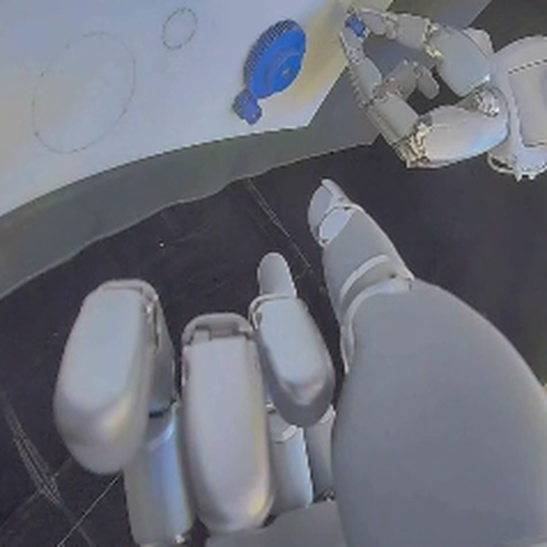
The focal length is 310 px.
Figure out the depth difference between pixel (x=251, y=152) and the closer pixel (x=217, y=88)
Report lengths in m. ~0.130 m.
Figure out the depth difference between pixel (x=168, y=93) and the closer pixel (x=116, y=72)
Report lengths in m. ~0.045 m.
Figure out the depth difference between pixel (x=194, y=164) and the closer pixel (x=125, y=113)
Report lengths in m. ~0.108 m.
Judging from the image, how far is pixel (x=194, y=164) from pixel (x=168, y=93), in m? ~0.093 m.
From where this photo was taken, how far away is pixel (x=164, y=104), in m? ~0.220 m.
